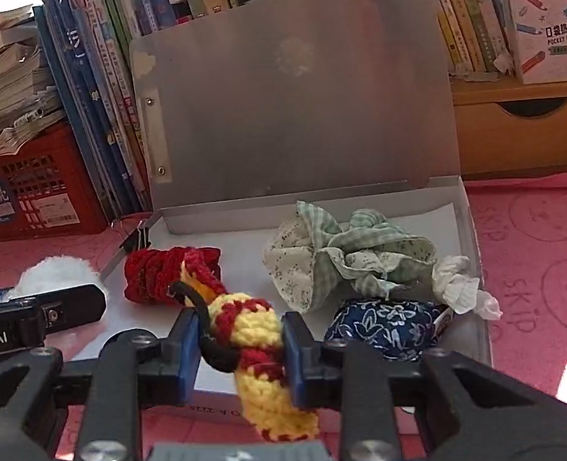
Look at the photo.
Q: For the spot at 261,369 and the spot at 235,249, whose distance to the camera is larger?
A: The spot at 235,249 is further away.
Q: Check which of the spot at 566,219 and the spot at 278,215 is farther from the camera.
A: The spot at 278,215 is the more distant one.
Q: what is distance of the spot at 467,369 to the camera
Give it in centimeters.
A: Somewhere near 8.2 cm.
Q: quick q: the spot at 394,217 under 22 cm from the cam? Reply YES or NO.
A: NO.
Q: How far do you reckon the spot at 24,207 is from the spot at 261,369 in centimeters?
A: About 55.5 cm.
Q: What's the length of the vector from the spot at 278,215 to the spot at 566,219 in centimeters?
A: About 26.3 cm.
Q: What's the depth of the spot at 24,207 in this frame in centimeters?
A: About 55.0 cm.
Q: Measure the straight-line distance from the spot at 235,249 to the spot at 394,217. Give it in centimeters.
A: ~14.5 cm
